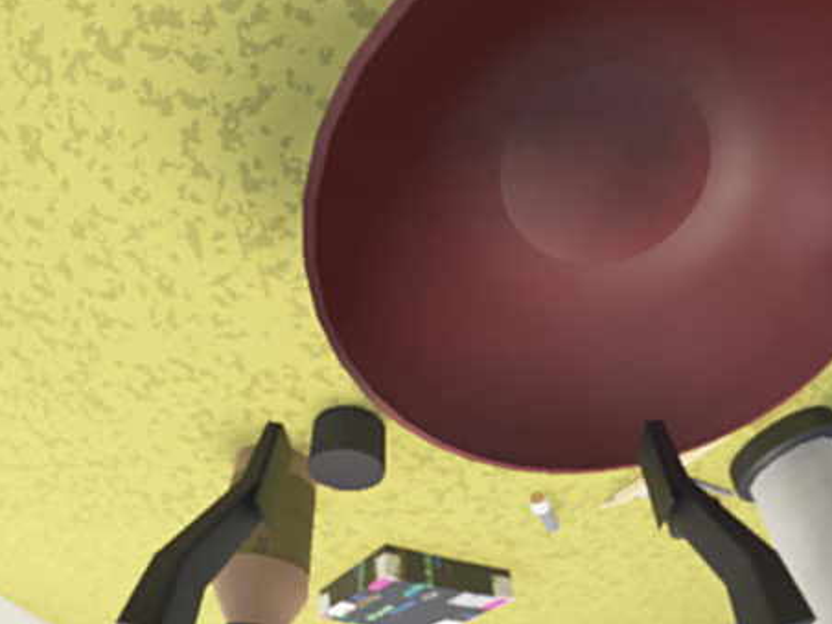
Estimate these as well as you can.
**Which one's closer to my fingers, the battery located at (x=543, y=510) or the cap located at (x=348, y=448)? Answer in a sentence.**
Weighing the battery located at (x=543, y=510) against the cap located at (x=348, y=448), the one closer to the hand is the cap.

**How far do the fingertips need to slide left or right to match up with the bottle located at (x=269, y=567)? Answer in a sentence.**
The lateral move that lines the hand up with the bottle located at (x=269, y=567) is 8.9 centimeters left.

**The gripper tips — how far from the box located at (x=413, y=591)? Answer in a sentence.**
From the end effector fingertips to the box located at (x=413, y=591) it is 25.2 centimeters.

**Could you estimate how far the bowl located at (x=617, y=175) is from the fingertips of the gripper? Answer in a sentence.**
From the fingertips, the distance to the bowl located at (x=617, y=175) comes to 10.4 centimeters.

